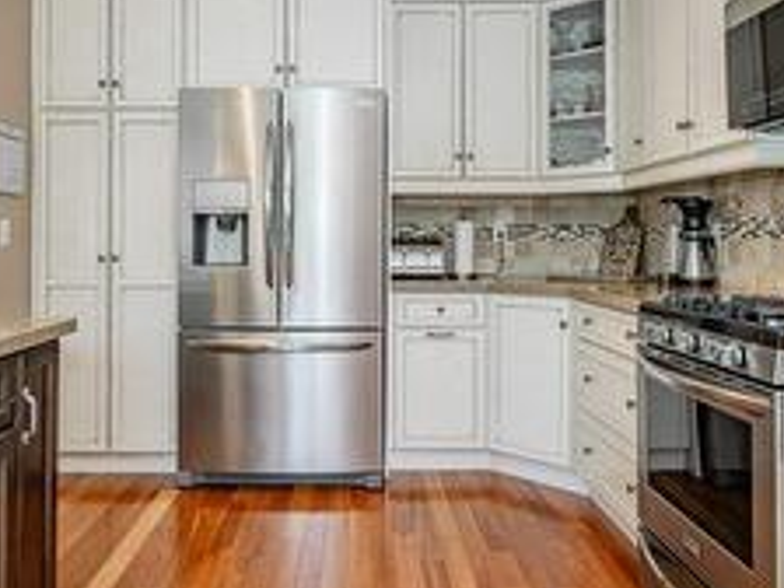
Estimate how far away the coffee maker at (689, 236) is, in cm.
362.3
